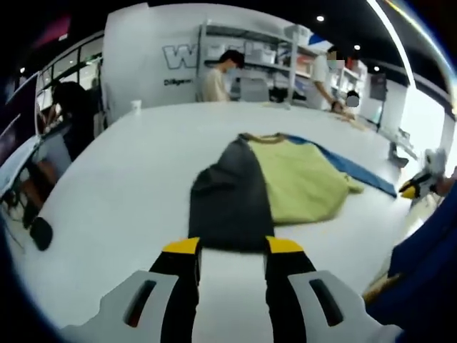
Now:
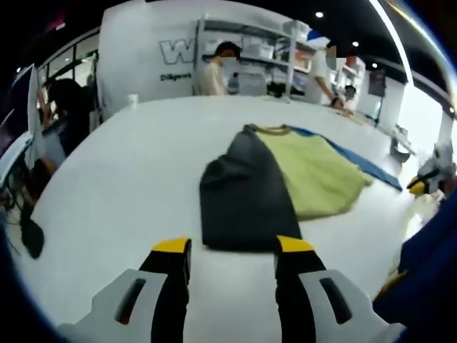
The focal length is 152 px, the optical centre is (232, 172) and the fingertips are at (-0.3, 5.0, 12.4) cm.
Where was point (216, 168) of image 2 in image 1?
[206, 177]
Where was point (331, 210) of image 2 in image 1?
[311, 218]
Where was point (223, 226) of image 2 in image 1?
[210, 231]
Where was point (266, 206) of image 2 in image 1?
[248, 214]
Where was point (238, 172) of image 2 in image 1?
[224, 181]
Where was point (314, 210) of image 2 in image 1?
[293, 218]
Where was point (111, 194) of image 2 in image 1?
[115, 197]
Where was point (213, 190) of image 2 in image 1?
[202, 196]
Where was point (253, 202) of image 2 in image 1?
[236, 209]
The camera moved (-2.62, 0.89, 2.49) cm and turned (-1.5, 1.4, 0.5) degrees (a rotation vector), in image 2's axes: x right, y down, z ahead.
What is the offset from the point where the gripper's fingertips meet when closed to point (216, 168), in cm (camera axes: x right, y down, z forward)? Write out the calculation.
In image 1: (206, 177)
Lens distortion: small
With the camera's turn undone = (206, 177) rotated by (1.5, -1.4, -0.5) degrees = (202, 173)
Parallax in x = 202 - 216 = -14 px
Pixels from centre = 202 - 232 = -30 px
Depth = (focal length * move right - pixels from centre * move ahead) / parallax = (152 * (-2.62) - (-30) * 2.49) / (-14) = (-398.24 - (-74.7)) / (-14) = -323.54 / (-14) = 23.1 cm
Right of the camera = (x - centre x) * depth / focal length = (216 - 232) * 23.1 / 152 = -2.4 cm
Down from the camera = (y - centre y) * depth / focal length = (168 - 172) * 23.1 / 152 = -0.6 cm
From the fingertips = (right, down, depth) - fingertips = (-2.4, -0.6, 23.1) - (-0.3, 5.0, 12.4) = (-2.1, -5.6, 10.7) cm
Between the fingers? no
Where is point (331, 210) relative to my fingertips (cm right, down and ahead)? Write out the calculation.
In image 1: (311, 218)
Lens distortion: too large to triangulate
Depth by eye: about 18.4 cm
Right of the camera: about 14.6 cm
Down from the camera: about 5.6 cm
From the fingertips = (right, down, depth) - fingertips = (14.6, 5.6, 18.4) - (-0.3, 5.0, 12.4) = (14.9, 0.6, 6.0) cm
Between the fingers? no
